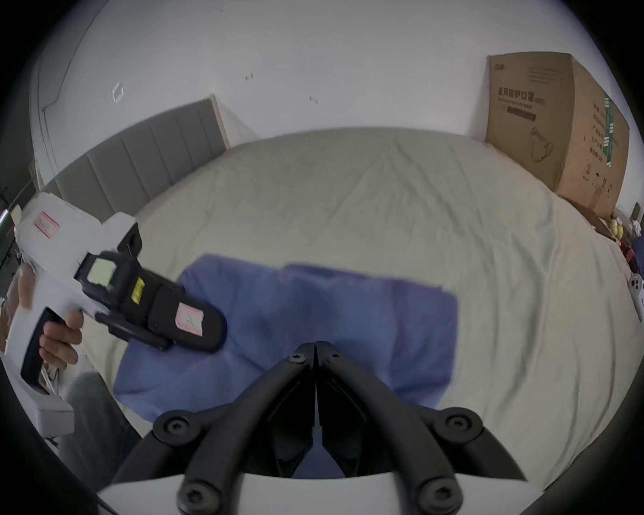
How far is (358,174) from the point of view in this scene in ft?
1.242

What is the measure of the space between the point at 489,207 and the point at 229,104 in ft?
4.309

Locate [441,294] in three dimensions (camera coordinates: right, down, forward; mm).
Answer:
(104, 32, 151)

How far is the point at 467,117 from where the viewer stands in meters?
0.658

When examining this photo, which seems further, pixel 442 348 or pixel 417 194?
pixel 417 194

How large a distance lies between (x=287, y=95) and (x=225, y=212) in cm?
89.1

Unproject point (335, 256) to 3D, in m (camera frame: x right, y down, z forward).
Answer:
(0.016, -0.001, 0.224)

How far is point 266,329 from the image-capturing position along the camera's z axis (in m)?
0.156

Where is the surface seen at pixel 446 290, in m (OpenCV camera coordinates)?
(0.123, 0.033, 0.171)

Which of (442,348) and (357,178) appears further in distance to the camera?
(357,178)

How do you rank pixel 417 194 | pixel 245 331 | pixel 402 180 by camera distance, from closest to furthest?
1. pixel 245 331
2. pixel 417 194
3. pixel 402 180

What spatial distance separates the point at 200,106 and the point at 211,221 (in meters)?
0.968

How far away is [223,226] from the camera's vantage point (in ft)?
1.017

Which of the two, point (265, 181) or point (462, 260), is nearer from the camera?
point (462, 260)

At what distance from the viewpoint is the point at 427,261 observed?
20.0cm

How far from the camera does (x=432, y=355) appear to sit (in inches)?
4.76

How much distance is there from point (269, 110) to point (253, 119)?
117mm

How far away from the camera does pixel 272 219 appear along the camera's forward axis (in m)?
0.299

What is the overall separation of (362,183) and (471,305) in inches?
10.80

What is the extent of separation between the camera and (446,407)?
10.1 centimetres

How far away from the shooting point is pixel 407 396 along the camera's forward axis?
108 mm

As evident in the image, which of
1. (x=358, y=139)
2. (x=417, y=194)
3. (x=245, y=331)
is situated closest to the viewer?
(x=245, y=331)

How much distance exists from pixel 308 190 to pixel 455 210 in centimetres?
25.4
